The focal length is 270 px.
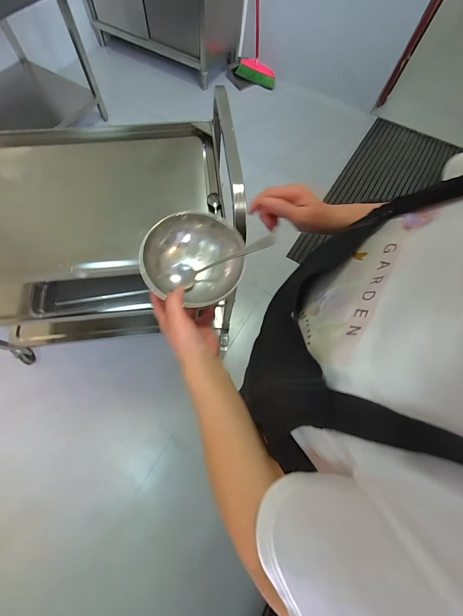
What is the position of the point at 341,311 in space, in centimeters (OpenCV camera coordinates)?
(9.7, -0.1, 25.3)

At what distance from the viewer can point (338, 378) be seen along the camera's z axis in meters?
0.214

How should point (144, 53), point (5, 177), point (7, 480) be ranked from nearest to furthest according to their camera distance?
point (5, 177) → point (7, 480) → point (144, 53)

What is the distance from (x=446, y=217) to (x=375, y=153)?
2.014 metres

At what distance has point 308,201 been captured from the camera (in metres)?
0.362

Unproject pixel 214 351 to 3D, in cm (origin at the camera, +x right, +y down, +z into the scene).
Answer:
(-2.4, 5.1, 35.8)

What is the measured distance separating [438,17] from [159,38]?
1849 millimetres

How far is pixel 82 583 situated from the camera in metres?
1.099

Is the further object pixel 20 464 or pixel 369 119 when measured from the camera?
pixel 369 119

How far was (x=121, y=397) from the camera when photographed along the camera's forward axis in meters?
1.313

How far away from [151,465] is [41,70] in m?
2.527

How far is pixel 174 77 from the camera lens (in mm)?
1936

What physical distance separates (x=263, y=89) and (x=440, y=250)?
253.4 cm

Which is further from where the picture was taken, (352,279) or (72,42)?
(72,42)

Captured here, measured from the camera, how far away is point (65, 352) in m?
1.253

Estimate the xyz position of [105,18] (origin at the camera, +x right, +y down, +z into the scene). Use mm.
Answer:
(-942, -2173, 1709)

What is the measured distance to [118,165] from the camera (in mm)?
751

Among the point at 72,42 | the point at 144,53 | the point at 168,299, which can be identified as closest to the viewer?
the point at 168,299

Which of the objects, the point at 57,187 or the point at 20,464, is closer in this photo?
the point at 57,187

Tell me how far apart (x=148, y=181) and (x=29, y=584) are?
1.497m

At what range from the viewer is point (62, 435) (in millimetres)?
1233

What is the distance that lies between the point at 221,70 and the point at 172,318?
2544 millimetres

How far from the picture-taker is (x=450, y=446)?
0.467ft
